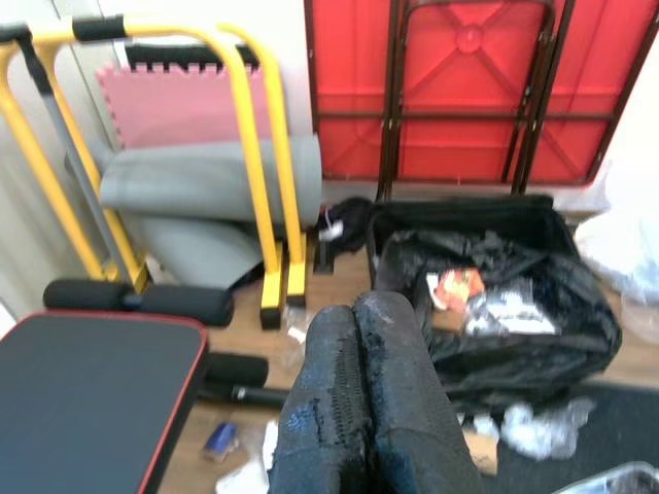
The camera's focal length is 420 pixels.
1. Straight-line distance, the red packet at (457, 286) to the point at (612, 77) (m)? Roughly is fine. Answer in a sentence.
My estimate is 0.68 m.
2. From the point at (316, 303), how far is the open black rubbish bag at (499, 308) (m)? Roughly is fine. Tell me briefly.
Straight line: 0.48 m.
3. What is the distance between the camera and the point at (126, 217) (m)? Roughly is fine. Answer in a sentence.
I'd say 1.10 m.
